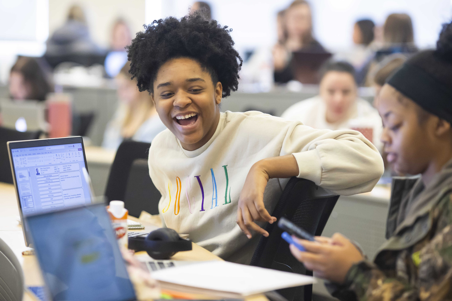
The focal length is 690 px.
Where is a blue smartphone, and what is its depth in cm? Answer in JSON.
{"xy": [294, 229], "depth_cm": 125.1}
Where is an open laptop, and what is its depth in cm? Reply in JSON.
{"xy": [48, 176], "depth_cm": 153.9}
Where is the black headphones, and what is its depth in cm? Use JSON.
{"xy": [160, 243], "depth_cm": 143.2}
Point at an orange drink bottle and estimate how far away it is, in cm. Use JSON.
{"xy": [119, 222], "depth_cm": 142.0}
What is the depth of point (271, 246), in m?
1.546
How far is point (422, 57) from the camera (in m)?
1.280
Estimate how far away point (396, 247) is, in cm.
126.5
